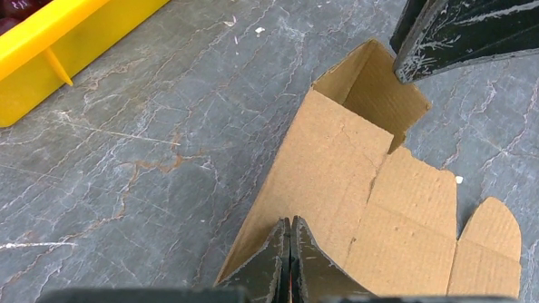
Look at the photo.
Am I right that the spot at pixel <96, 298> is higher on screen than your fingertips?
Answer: no
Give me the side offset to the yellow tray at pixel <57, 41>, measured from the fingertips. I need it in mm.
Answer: 139 millimeters to the left
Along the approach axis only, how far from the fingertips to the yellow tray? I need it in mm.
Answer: 119 millimeters
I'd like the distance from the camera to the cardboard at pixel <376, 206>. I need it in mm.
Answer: 257 millimeters
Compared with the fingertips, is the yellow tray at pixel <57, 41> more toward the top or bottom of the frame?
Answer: top
